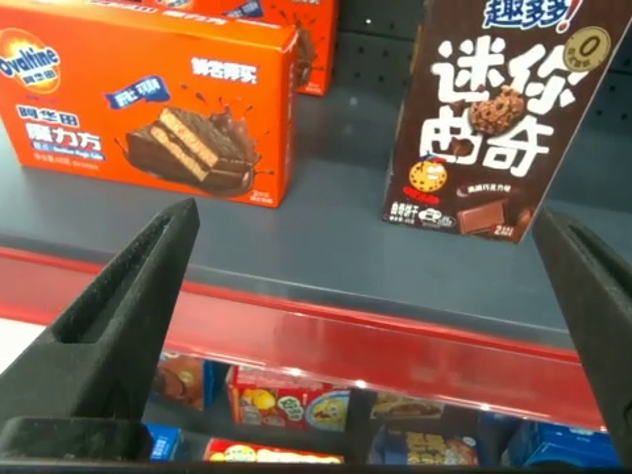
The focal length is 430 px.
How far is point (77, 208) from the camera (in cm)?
25.6
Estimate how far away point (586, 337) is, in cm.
9.7
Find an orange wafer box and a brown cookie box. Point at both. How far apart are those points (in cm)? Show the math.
Orange wafer box: at (134, 105), depth ≈ 23.9 cm
Brown cookie box: at (511, 105), depth ≈ 21.7 cm
Gap in the image plane ≈ 20.0 cm
Depth gap = 23.9 - 21.7 = 2.2 cm
Distance = √(gap in the image plane² + depth gap²) = √(20.0² + 2.2²) = 20.1 cm
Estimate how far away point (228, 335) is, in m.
0.224
